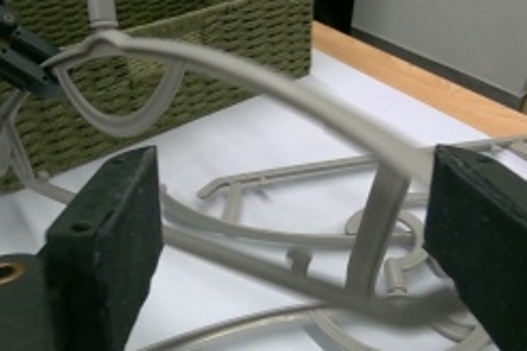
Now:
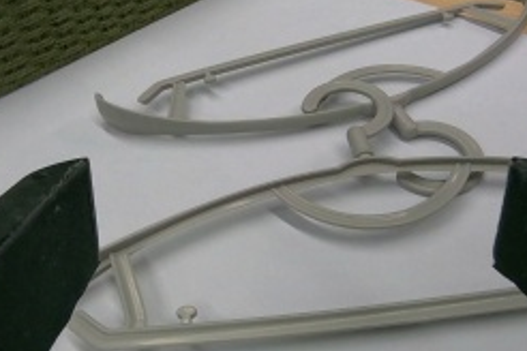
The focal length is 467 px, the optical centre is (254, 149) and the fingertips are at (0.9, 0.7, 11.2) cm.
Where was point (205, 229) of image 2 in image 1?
[242, 337]
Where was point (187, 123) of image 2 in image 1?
[238, 227]
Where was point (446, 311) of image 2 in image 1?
out of view
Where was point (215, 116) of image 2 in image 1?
[264, 223]
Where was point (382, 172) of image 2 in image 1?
[414, 311]
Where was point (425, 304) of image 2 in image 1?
out of view
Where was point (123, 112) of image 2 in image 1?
[182, 207]
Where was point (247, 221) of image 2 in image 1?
[281, 335]
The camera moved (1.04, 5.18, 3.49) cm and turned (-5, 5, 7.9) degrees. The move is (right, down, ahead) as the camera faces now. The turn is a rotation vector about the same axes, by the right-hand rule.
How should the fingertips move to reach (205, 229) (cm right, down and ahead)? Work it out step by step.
Match in image 1: (242, 337)
Lens distortion: small
Corrected for the turn = (242, 337) rotated by (5, -5, -7.9) degrees = (225, 294)
Disparity in y = 294 - 229 = 65 px
Pixels from centre = 294 - 149 = 145 px
Depth = (focal length × move down - pixels from centre × move ahead) / disparity = (467 × 5.18 - 145 × 3.49) / 65 = (2419.06 - 506.05) / 65 = 1913.01 / 65 = 29.4 cm
Right of the camera = (x - centre x) × depth / focal length = (205 - 254) × 29.4 / 467 = -3.1 cm
Down from the camera = (y - centre y) × depth / focal length = (229 - 149) × 29.4 / 467 = 5.0 cm
From the fingertips = (right, down, depth) - fingertips = (-3.1, 5.0, 29.4) - (0.9, 0.7, 11.2) = (-4.0, 4.3, 18.2) cm
Between the fingers? no
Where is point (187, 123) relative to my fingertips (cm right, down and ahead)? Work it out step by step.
Match in image 1: (238, 227)
Lens distortion: small
Corrected for the turn = (238, 227) rotated by (5, -5, -7.9) degrees = (206, 190)
Disparity in y = 190 - 123 = 67 px
Pixels from centre = 190 - 149 = 41 px
Depth = (focal length × move down - pixels from centre × move ahead) / disparity = (467 × 5.18 - 41 × 3.49) / 67 = (2419.06 - 143.09) / 67 = 2275.97 / 67 = 34.0 cm
Right of the camera = (x - centre x) × depth / focal length = (187 - 254) × 34.0 / 467 = -4.9 cm
Down from the camera = (y - centre y) × depth / focal length = (123 - 149) × 34.0 / 467 = -1.9 cm
From the fingertips = (right, down, depth) - fingertips = (-4.9, -1.9, 34.0) - (0.9, 0.7, 11.2) = (-5.8, -2.6, 22.8) cm
Between the fingers? no
